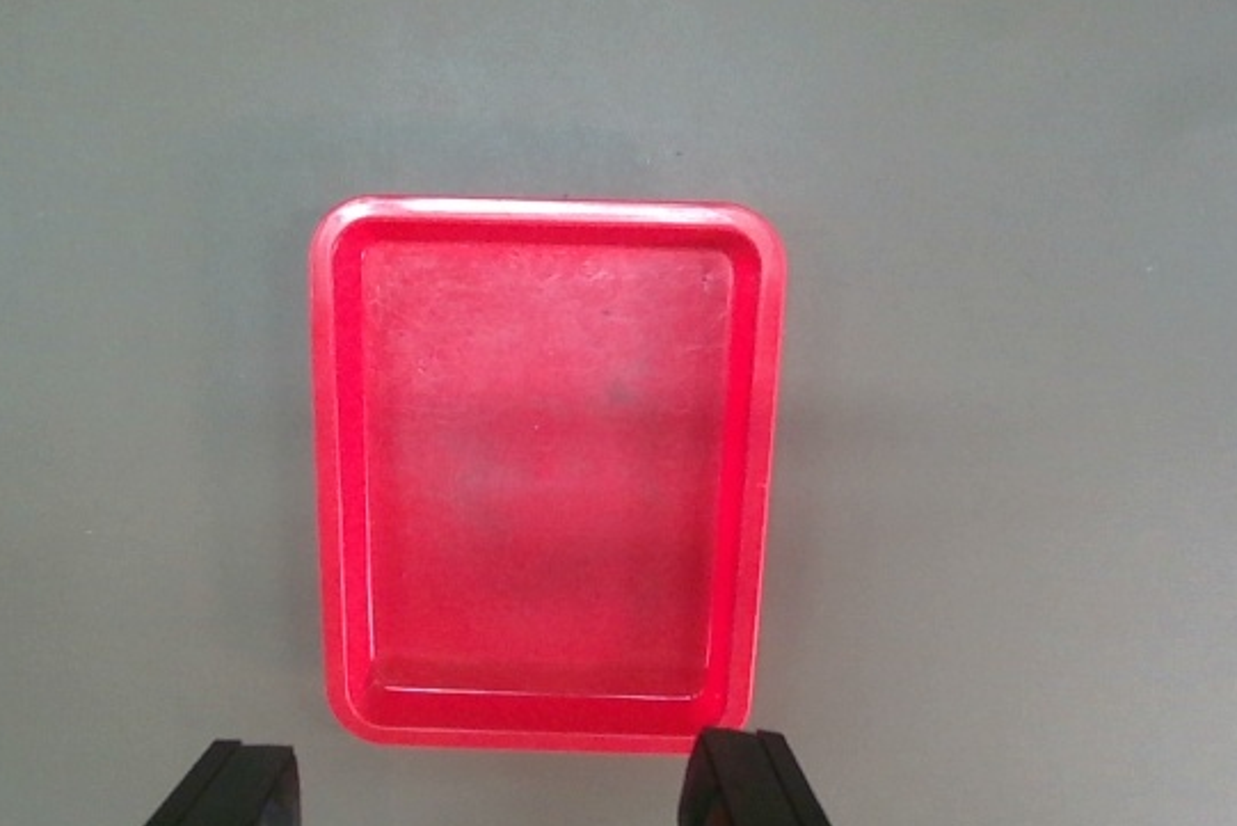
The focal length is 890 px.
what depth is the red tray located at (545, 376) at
It's roughly 53.0 cm from the lens.
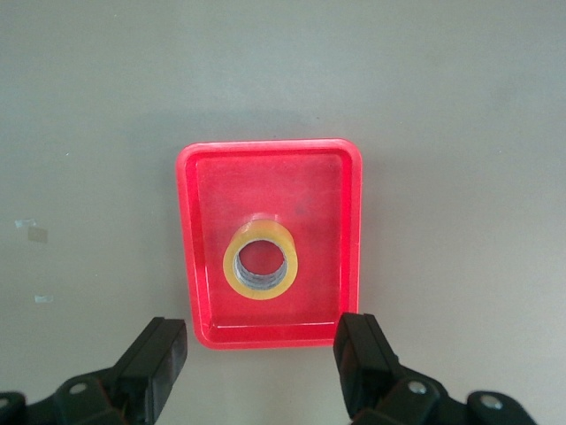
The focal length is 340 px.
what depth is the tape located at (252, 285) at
It's roughly 52.0 cm from the lens.
